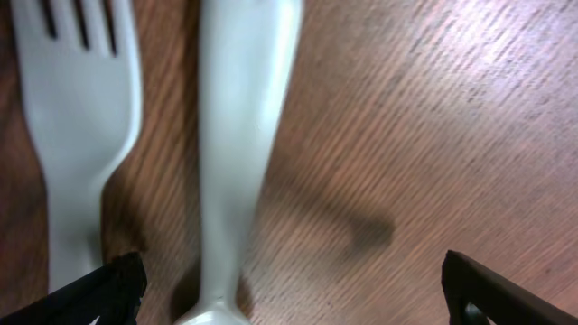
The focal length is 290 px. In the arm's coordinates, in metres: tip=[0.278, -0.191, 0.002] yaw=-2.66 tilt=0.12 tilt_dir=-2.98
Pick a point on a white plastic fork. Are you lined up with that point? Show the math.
White plastic fork: at (81, 80)
Where the gripper would land: (282, 244)
Error right in the picture: about -0.048 m
Error up in the picture: about 0.060 m
Picture right, in the arm's axes = (cos(yaw), sin(yaw)) = (cos(-2.66), sin(-2.66)) = (-0.886, -0.463)
Picture up, in the arm's axes = (-sin(yaw), cos(yaw)) = (0.463, -0.886)
Move = error right * picture right + error up * picture up = -0.048 * (-0.886, -0.463) + 0.060 * (0.463, -0.886) = (0.070, -0.031) m
Target = tip + move = (0.278, -0.191) + (0.070, -0.031) = (0.348, -0.222) m
Length of the move = sqrt(0.070^2 + (-0.031)^2) = 0.077 m
Lined up (within 0.02 m)? 0.077 >= 0.02, so no
